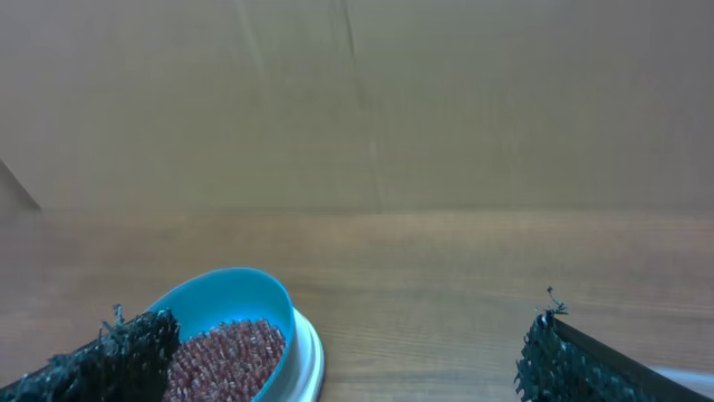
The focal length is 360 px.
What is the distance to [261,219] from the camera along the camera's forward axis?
0.631 meters

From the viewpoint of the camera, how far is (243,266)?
1.770 ft

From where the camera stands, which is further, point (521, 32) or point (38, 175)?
point (38, 175)

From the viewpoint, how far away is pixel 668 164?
436 millimetres

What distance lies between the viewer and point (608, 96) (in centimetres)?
40.9

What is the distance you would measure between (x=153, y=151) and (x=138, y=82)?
0.412ft

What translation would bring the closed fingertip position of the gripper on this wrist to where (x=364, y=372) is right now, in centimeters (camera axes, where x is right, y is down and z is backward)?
(1.1, 14.1, -27.3)

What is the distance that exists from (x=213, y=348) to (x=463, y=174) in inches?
14.97

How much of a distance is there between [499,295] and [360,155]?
264 millimetres

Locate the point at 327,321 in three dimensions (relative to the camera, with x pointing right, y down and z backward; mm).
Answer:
(-32, 144, -429)

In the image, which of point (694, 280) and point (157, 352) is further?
point (694, 280)

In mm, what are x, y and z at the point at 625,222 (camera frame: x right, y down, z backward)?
(348, 30, -460)

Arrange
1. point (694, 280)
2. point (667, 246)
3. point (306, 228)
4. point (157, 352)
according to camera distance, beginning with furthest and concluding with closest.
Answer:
point (306, 228) > point (667, 246) > point (694, 280) > point (157, 352)

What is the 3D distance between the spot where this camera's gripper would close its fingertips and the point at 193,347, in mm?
336

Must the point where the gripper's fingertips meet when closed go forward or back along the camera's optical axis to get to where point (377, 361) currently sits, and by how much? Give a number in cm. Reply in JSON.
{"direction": "forward", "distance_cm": 27.9}

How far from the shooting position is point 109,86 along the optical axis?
22.52 inches

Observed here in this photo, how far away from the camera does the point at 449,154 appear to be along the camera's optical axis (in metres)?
0.500

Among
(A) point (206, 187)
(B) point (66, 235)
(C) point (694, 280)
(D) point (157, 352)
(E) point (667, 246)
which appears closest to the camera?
(D) point (157, 352)

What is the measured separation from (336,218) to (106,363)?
1.714ft

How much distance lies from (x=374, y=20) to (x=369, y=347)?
0.371 meters

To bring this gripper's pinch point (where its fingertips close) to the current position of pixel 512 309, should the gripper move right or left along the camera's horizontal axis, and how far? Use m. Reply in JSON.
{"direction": "right", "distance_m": 0.173}

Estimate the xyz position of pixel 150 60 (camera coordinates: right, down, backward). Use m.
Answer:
(-0.300, -0.204, -0.528)

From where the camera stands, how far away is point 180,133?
59.3 centimetres

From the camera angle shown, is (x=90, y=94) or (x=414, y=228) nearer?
(x=414, y=228)

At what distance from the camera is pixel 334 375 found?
37.1 cm

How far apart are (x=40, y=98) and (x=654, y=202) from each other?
3.173 feet

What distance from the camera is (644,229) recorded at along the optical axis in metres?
0.445
